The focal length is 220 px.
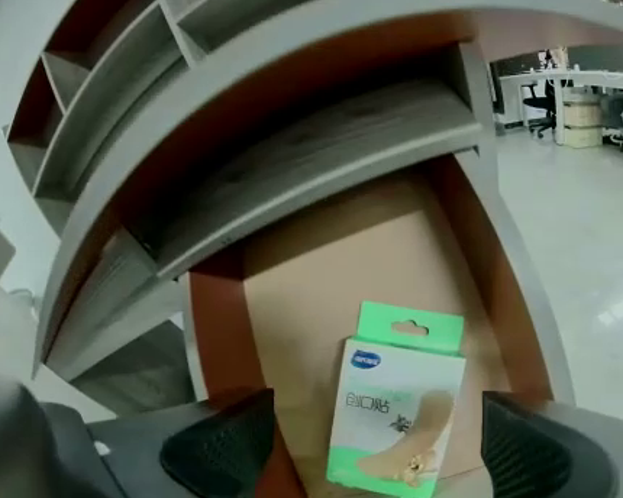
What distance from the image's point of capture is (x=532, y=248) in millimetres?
706

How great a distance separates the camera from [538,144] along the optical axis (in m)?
1.480

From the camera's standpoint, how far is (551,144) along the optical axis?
1.357m

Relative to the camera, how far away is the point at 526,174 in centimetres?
115.8

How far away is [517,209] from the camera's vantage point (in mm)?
942

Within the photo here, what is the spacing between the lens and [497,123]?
209.0cm

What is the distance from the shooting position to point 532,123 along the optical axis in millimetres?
1969

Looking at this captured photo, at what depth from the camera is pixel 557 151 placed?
3.939 feet

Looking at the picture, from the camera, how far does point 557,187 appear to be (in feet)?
2.890
